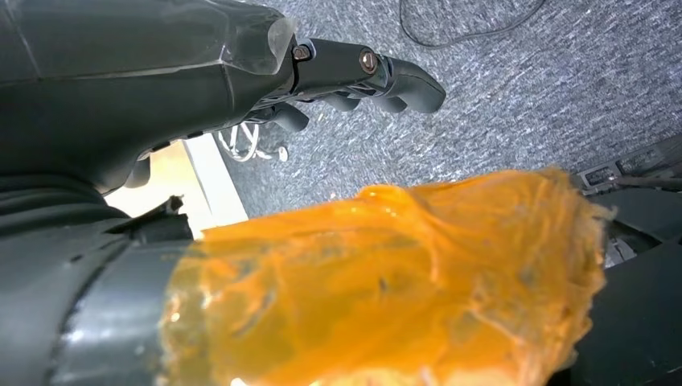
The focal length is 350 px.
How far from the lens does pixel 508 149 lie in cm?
65.2

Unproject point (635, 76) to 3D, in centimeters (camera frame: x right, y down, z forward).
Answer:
(43.2, -16.7, 50.4)

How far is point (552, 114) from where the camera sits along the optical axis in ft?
1.932

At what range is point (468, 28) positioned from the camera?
656mm

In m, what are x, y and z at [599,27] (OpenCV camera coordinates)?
(0.391, -0.247, 0.521)

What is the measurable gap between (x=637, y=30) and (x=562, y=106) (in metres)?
0.133

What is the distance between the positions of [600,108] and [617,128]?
39 mm

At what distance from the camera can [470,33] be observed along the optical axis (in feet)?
2.148

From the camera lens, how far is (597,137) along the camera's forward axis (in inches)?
21.73

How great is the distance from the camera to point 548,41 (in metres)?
0.569

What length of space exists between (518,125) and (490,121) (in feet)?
0.171

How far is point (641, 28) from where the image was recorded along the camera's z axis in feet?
1.608

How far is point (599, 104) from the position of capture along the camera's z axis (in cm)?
54.0

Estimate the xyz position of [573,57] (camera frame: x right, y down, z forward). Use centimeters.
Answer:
(37.1, -21.3, 55.1)

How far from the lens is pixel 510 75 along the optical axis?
2.040ft
